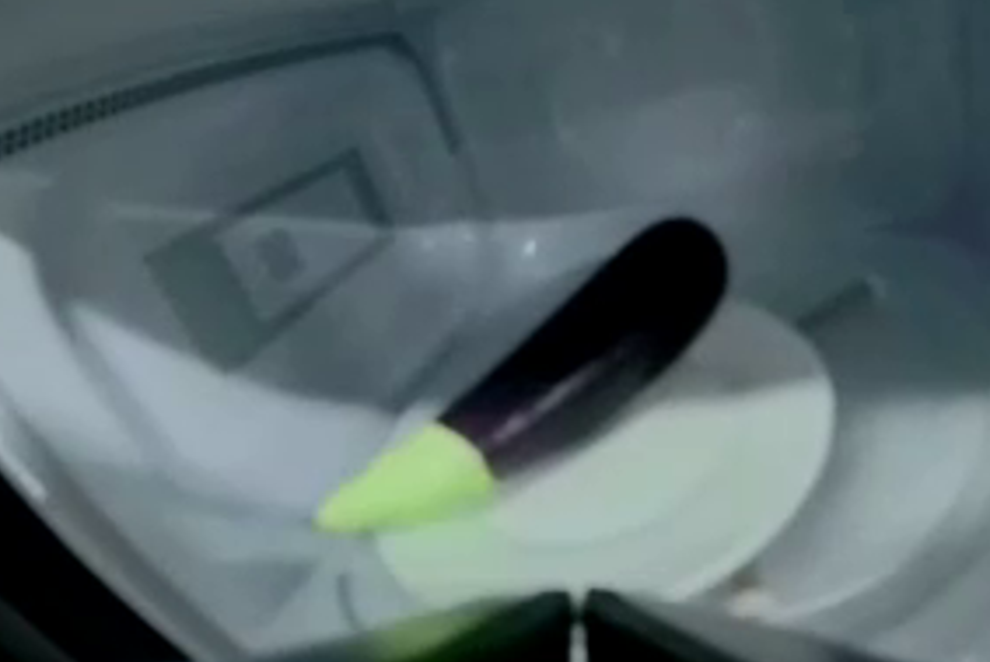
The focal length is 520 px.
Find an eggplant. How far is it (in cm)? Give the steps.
Pixel: (627, 323)
Opposite edges: (391, 527), (718, 247)
Span in pixels = sqrt((718 - 391)^2 + (527 - 247)^2) = 430 px
Real span ≈ 14.2 cm
Distance = focal length * real span / span in pixels = 520 * 14.2 / 430 = 17.2 cm
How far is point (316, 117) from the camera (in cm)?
21.5
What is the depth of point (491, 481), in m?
0.152
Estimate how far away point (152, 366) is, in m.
0.145
